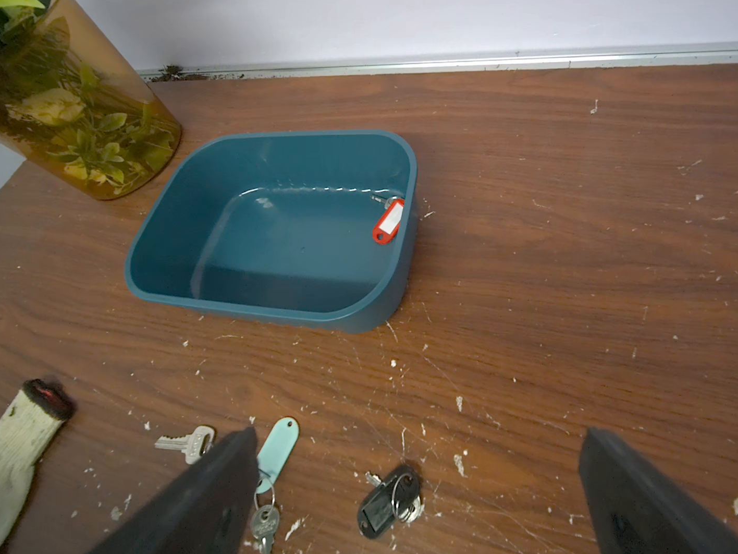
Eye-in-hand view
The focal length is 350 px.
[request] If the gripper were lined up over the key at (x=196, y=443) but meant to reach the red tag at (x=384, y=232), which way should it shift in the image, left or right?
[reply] right
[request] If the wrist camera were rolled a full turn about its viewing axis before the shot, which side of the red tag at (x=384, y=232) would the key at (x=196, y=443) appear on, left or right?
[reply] left
